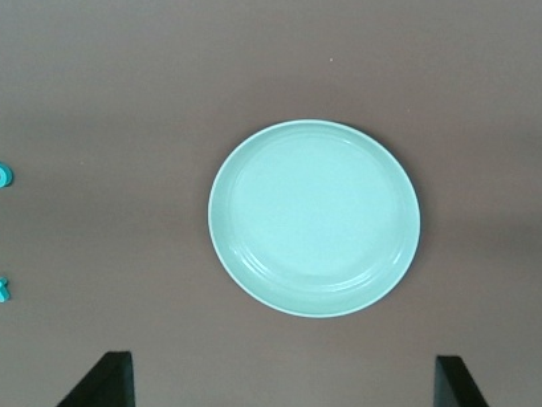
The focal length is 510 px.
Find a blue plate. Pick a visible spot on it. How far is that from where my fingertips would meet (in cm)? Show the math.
Where the fingertips would meet: pixel (288, 366), depth ≈ 16.4 cm
Blue plate: pixel (314, 211), depth ≈ 49.5 cm
Ahead = object depth - fingertip depth = 49.5 - 16.4 = 33.1 cm
Right of the fingertips ≈ 0.3 cm
Down from the fingertips ≈ -2.9 cm
Total distance = √(ahead² + right² + down²) = √(33.1² + 0.3² + (-2.9)²) = 33.2 cm
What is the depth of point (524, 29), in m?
0.430
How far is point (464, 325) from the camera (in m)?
0.520
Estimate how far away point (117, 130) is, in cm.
49.6
